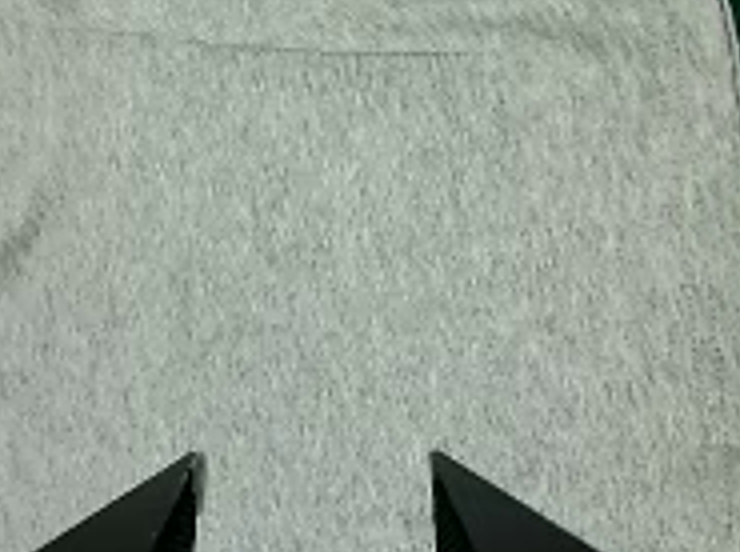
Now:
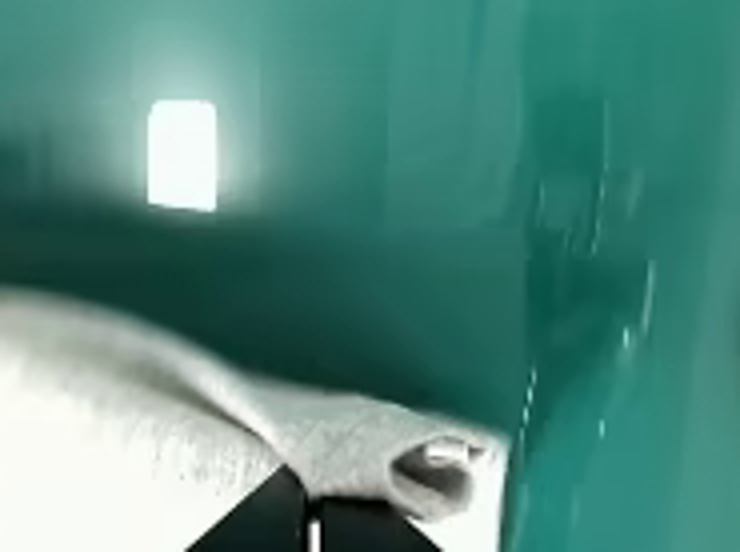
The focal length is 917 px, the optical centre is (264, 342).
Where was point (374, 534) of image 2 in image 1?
on the gripper
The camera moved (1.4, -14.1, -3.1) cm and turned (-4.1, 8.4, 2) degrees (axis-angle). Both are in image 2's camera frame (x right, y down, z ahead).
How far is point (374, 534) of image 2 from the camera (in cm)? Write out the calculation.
Match in image 1: it moves with the camera, so can't triangulate
Estimated depth ≈ 12.8 cm
